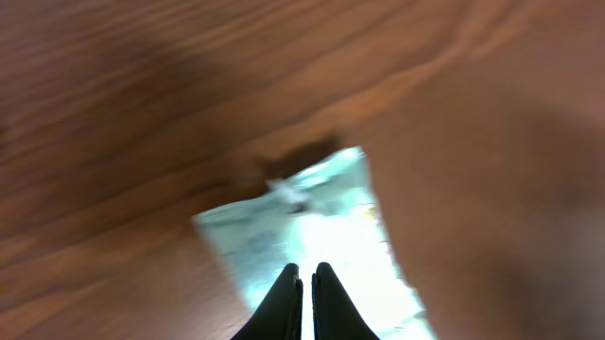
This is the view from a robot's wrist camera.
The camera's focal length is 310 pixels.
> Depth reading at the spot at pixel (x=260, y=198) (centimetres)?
14.5 centimeters
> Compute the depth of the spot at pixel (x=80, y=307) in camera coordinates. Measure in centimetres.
13.8 centimeters
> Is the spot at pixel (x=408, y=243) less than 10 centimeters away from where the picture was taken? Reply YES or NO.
NO
